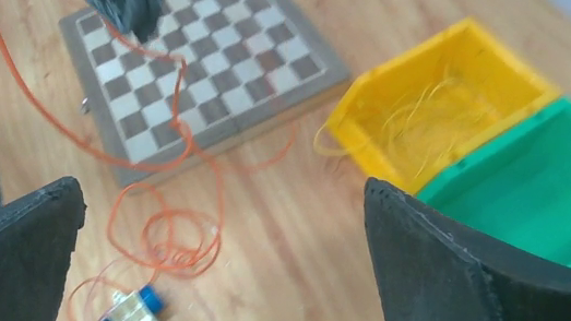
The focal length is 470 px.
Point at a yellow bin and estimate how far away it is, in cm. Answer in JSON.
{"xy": [445, 96], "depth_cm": 52.3}
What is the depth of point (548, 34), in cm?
55.3
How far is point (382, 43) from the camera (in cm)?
58.0
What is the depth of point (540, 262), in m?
0.082
